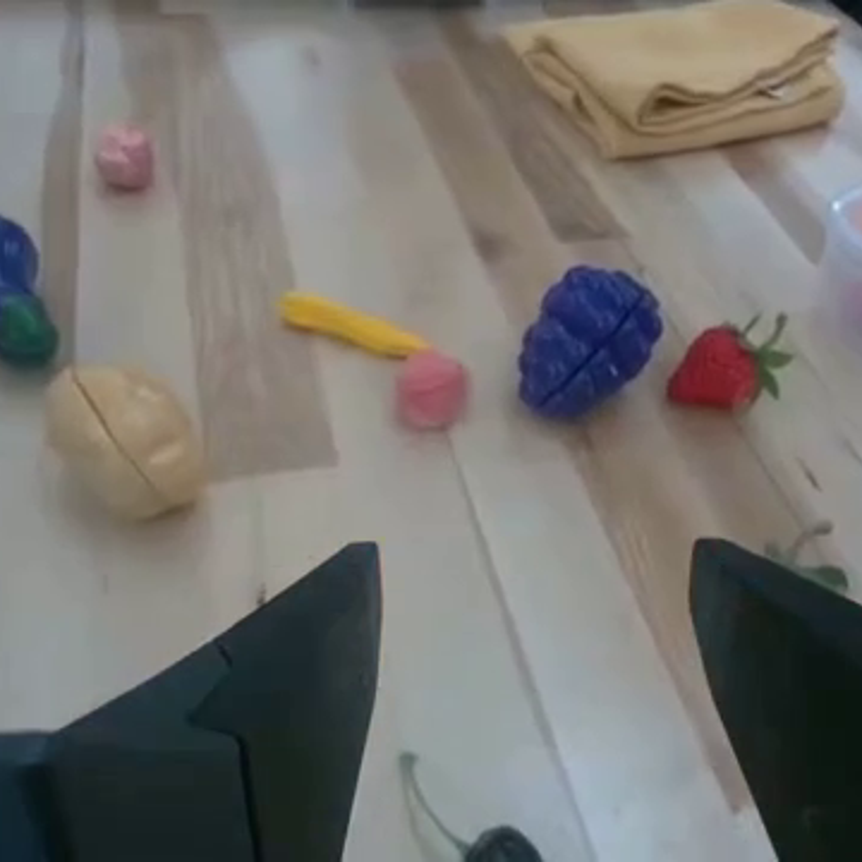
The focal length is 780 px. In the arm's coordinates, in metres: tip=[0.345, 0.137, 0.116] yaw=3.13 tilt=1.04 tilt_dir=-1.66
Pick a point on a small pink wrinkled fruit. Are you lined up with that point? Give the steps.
Small pink wrinkled fruit: pixel (123, 156)
Spot straight below the gripper: (434, 810)
Error right in the picture ≈ -0.156 m
Error up in the picture ≈ 0.274 m
Picture right, in the arm's axes = (cos(yaw), sin(yaw)) = (cos(3.13), sin(3.13)) = (-1.000, 0.012)
Picture up, in the arm's axes = (-sin(yaw), cos(yaw)) = (-0.012, -1.000)
Move = error right × picture right + error up × picture up = -0.156 × (-1.000, 0.012) + 0.274 × (-0.012, -1.000) = (0.153, -0.276) m
Target = tip + move = (0.345, 0.137) + (0.153, -0.276) = (0.498, -0.139) m
Distance to move = √(0.153² + (-0.276)²) = 0.316 m
Lined up (within 0.02 m)? 0.316 ≥ 0.02, so no
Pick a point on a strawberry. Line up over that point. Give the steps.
Strawberry: pixel (719, 379)
Spot straight below the gripper: (434, 810)
Error right in the picture ≈ 0.109 m
Error up in the picture ≈ 0.161 m
Picture right, in the arm's axes = (cos(yaw), sin(yaw)) = (cos(3.13), sin(3.13)) = (-1.000, 0.012)
Picture up, in the arm's axes = (-sin(yaw), cos(yaw)) = (-0.012, -1.000)
Move = error right × picture right + error up × picture up = 0.109 × (-1.000, 0.012) + 0.161 × (-0.012, -1.000) = (-0.111, -0.160) m
Target = tip + move = (0.345, 0.137) + (-0.111, -0.160) = (0.234, -0.023) m
Distance to move = √((-0.111)² + (-0.160)²) = 0.195 m
Already lined up (within 0.02 m)? 0.195 ≥ 0.02, so no
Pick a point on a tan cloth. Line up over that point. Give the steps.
Tan cloth: pixel (697, 75)
Spot straight below the gripper: (434, 810)
Error right in the picture ≈ 0.141 m
Error up in the picture ≈ 0.399 m
Picture right, in the arm's axes = (cos(yaw), sin(yaw)) = (cos(3.13), sin(3.13)) = (-1.000, 0.012)
Picture up, in the arm's axes = (-sin(yaw), cos(yaw)) = (-0.012, -1.000)
Move = error right × picture right + error up × picture up = 0.141 × (-1.000, 0.012) + 0.399 × (-0.012, -1.000) = (-0.146, -0.397) m
Target = tip + move = (0.345, 0.137) + (-0.146, -0.397) = (0.199, -0.260) m
Distance to move = √((-0.146)² + (-0.397)²) = 0.423 m
Already lined up (within 0.02 m)? 0.423 ≥ 0.02, so no
